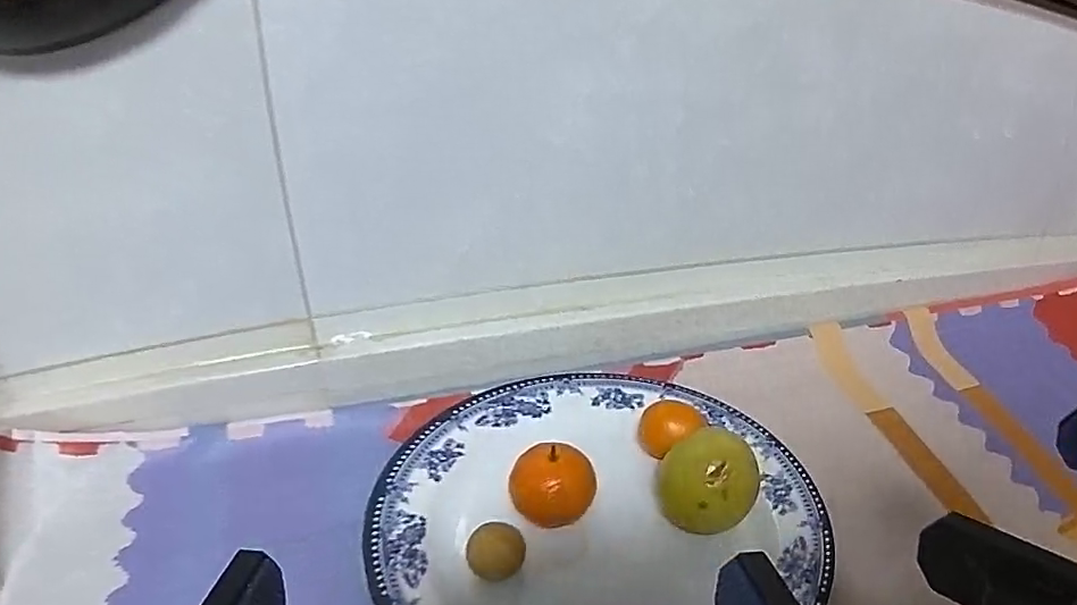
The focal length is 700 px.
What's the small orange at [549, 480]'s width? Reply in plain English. My estimate is 1.6 inches.
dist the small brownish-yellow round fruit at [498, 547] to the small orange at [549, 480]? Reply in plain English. roughly 1.6 inches
